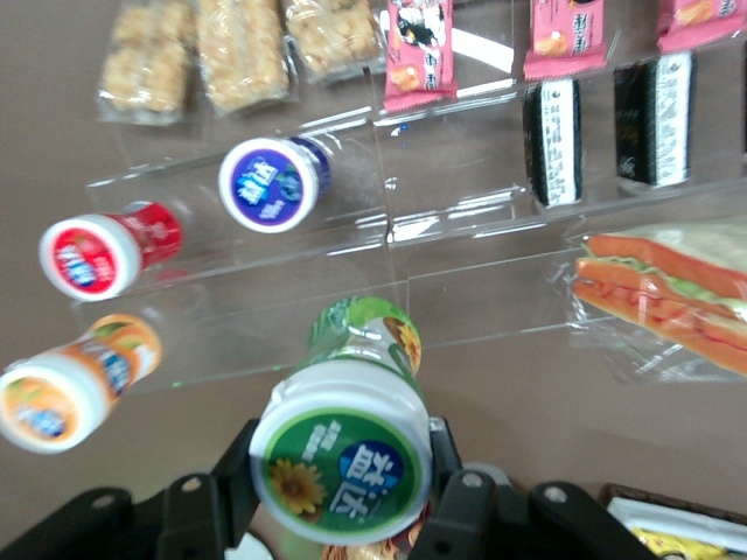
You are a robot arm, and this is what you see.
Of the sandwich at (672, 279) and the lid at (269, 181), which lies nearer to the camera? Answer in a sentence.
Checking the sandwich at (672, 279) against the lid at (269, 181), the one with less depth is the sandwich.
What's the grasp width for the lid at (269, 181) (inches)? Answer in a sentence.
A grasp on the lid at (269, 181) requires a jaw opening of about 2.3 inches.
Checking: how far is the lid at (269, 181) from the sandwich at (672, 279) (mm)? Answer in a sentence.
The segment joining the lid at (269, 181) and the sandwich at (672, 279) has a length of 221 millimetres.
